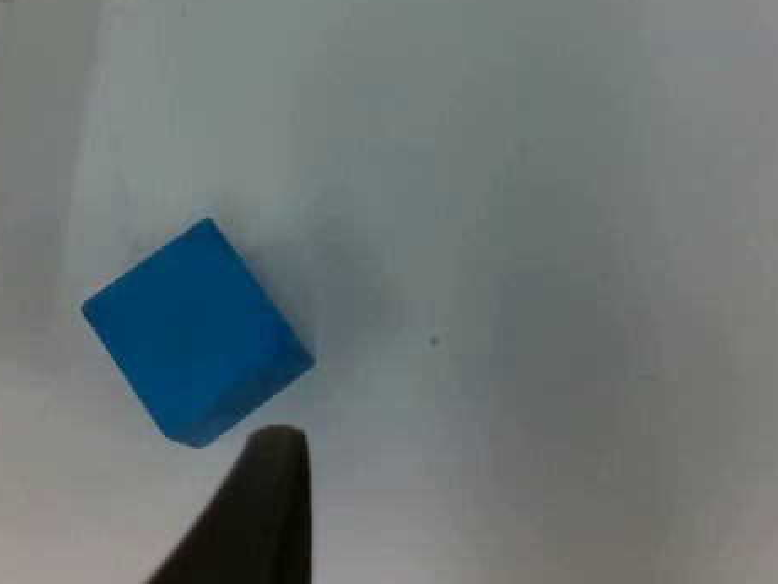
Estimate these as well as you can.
- the blue block grip opening: 5 cm.
- the blue block z distance from camera: 31 cm.
